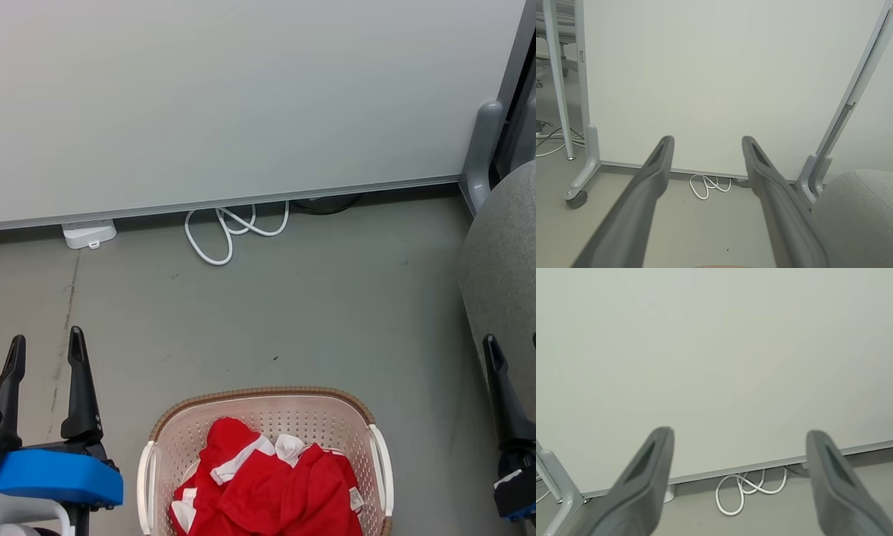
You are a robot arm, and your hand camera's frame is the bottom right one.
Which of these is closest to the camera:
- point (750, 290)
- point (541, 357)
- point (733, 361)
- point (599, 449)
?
point (750, 290)

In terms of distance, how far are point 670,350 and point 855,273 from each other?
397 millimetres

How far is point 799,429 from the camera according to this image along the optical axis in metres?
0.774

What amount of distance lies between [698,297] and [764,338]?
0.504 feet

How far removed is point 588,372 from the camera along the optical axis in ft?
2.649

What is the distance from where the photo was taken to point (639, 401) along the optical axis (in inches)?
32.24

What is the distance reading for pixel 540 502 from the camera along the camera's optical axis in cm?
119.7

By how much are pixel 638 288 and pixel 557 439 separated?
47.7cm

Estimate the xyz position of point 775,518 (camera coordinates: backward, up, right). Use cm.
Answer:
(-76.2, -27.3, 14.0)

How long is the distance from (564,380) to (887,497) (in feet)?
2.597

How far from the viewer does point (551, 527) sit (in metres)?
0.894

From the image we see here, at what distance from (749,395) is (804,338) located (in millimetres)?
173

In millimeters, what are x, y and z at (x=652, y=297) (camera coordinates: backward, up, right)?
(-699, 208, -123)

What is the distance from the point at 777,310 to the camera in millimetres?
665

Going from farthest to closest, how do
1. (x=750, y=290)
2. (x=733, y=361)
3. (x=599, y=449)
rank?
(x=599, y=449)
(x=733, y=361)
(x=750, y=290)

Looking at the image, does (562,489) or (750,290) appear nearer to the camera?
(750,290)

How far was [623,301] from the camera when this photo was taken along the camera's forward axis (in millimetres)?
715

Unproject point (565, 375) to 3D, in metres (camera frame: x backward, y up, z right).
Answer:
(-0.823, 0.061, -0.350)

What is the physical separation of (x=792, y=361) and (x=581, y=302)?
1.497 ft

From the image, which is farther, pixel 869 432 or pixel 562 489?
pixel 562 489

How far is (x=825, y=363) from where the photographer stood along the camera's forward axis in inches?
27.34

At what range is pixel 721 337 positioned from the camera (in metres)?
0.711

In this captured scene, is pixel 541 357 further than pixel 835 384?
Yes
